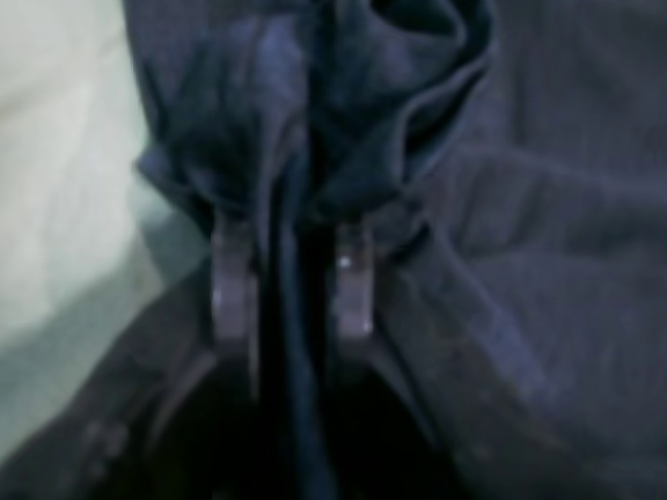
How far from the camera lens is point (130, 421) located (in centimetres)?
6.9

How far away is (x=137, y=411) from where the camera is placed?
0.07 meters

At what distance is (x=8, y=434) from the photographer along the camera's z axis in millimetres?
95

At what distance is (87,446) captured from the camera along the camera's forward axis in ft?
0.21

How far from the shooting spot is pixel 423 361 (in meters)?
0.08

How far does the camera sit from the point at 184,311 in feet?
0.30

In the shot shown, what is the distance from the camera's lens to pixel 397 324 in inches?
3.39

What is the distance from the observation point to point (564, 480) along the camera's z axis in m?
0.06

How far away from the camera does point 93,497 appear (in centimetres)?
6.0
